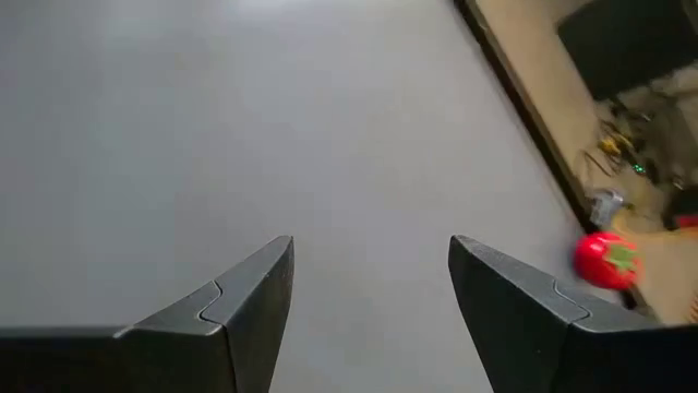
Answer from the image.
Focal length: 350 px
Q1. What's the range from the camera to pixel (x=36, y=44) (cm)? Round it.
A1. approximately 25 cm

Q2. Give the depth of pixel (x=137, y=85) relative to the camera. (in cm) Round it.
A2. approximately 27 cm

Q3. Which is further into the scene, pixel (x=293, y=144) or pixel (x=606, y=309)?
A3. pixel (x=293, y=144)

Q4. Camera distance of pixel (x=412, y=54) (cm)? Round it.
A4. approximately 42 cm

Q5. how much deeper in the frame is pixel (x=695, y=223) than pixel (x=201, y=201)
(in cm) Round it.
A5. approximately 210 cm

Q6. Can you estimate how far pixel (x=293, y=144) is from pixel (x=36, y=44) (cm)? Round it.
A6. approximately 20 cm

